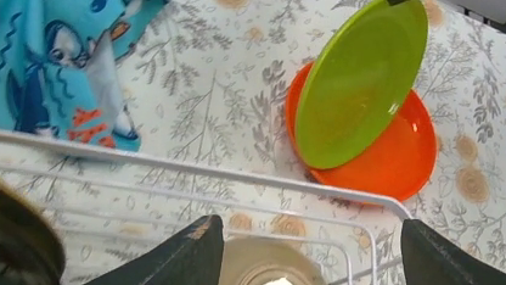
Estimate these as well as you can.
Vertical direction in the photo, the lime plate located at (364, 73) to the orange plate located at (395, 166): down.
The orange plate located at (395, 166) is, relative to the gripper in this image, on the right.
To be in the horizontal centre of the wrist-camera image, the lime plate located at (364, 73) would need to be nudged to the left.
